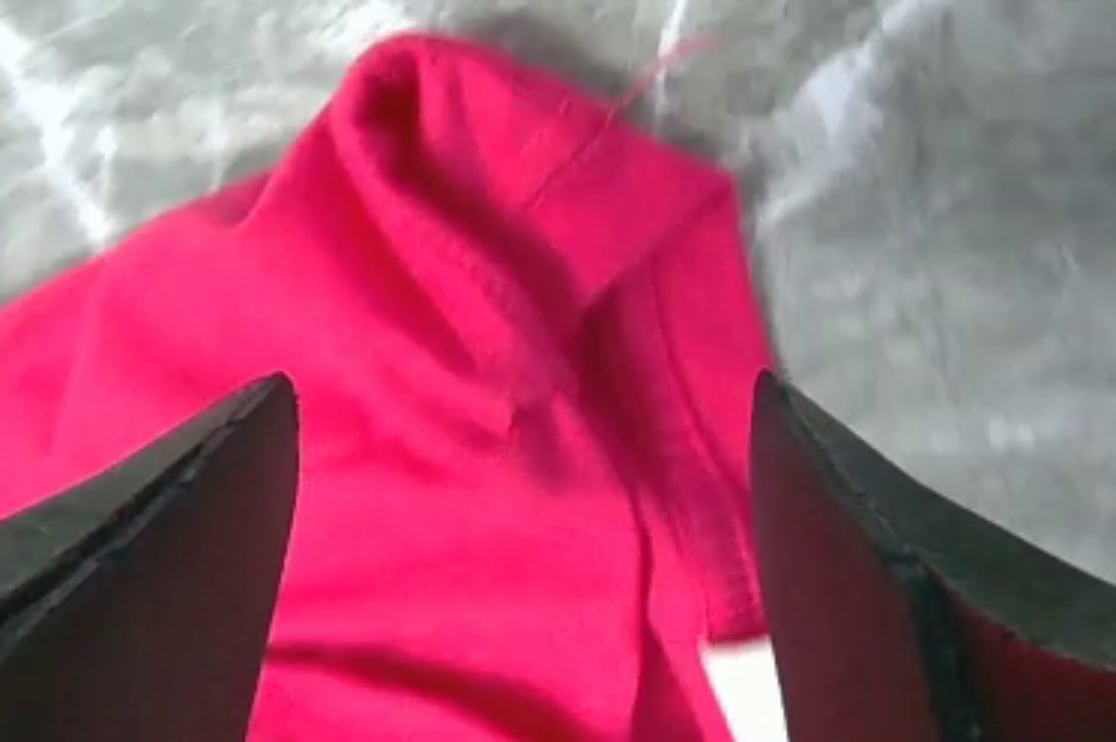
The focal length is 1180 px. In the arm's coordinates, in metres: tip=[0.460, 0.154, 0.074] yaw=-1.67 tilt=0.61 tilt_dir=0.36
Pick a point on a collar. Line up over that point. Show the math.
Collar: pixel (480, 192)
Where the gripper would land: (615, 288)
Error right in the image ~ -0.023 m
Error up in the image ~ 0.015 m
Image right, in the arm's axes = (cos(yaw), sin(yaw)) = (cos(-1.67), sin(-1.67)) = (-0.099, -0.995)
Image up, in the arm's axes = (-sin(yaw), cos(yaw)) = (0.995, -0.099)
Move = error right * image right + error up * image up = -0.023 * (-0.099, -0.995) + 0.015 * (0.995, -0.099) = (0.017, 0.021) m
Target = tip + move = (0.460, 0.154) + (0.017, 0.021) = (0.477, 0.175) m
Length of the move = sqrt(0.017**2 + 0.021**2) = 0.027 m
Lined up before moving (within 0.02 m)? 0.027 >= 0.02, so no
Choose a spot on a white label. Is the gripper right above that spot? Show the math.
White label: pixel (746, 701)
Where the gripper would land: (615, 288)
Error right in the image ~ 0.025 m
Error up in the image ~ -0.070 m
Image right, in the arm's axes = (cos(yaw), sin(yaw)) = (cos(-1.67), sin(-1.67)) = (-0.099, -0.995)
Image up, in the arm's axes = (-sin(yaw), cos(yaw)) = (0.995, -0.099)
Move = error right * image right + error up * image up = 0.025 * (-0.099, -0.995) + (-0.070) * (0.995, -0.099) = (-0.072, -0.018) m
Target = tip + move = (0.460, 0.154) + (-0.072, -0.018) = (0.388, 0.136) m
Length of the move = sqrt((-0.072)**2 + (-0.018)**2) = 0.074 m
Lined up (within 0.02 m)? 0.074 >= 0.02, so no
